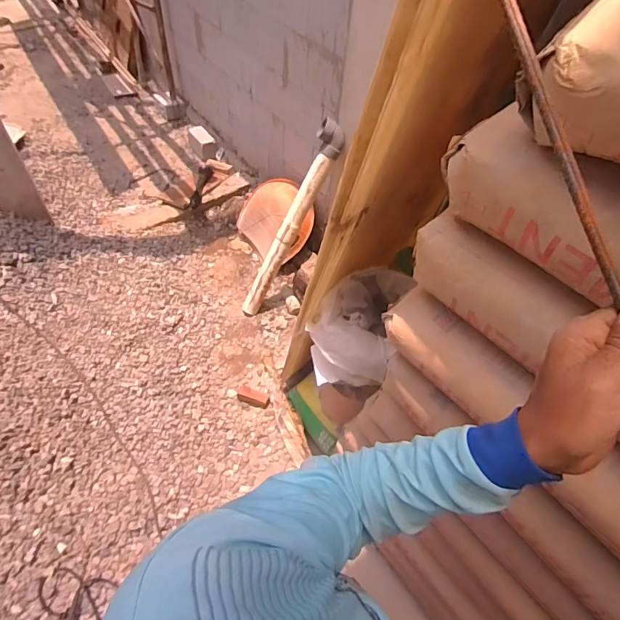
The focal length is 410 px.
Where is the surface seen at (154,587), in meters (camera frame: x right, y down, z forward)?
(-0.081, 0.144, 0.213)

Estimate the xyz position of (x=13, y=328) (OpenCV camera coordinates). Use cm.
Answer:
(-106.9, 6.7, 147.8)

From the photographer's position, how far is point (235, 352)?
6.149 ft

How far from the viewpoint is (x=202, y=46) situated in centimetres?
246.0

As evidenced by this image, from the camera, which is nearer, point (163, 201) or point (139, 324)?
point (139, 324)

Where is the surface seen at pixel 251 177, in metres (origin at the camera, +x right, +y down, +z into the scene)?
(-0.380, -0.861, 2.665)

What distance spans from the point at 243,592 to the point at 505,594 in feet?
2.88

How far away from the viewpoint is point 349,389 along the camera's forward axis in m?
1.25

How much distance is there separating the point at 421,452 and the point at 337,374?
0.76 m

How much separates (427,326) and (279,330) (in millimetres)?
1317

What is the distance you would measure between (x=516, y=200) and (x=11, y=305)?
5.692 feet

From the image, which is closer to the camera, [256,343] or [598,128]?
[598,128]

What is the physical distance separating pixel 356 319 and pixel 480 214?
60.4 centimetres

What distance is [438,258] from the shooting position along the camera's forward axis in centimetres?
58.8

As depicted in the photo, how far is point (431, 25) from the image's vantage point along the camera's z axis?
19.53 inches

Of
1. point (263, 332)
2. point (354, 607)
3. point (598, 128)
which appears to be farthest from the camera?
point (263, 332)

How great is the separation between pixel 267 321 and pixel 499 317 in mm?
1492

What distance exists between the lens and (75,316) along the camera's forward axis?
1.64 m

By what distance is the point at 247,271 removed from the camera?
2.19 m

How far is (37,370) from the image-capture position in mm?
1396

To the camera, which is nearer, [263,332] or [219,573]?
[219,573]

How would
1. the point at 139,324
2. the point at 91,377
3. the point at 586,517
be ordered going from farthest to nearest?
the point at 139,324 > the point at 91,377 > the point at 586,517

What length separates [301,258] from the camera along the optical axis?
214.1 cm
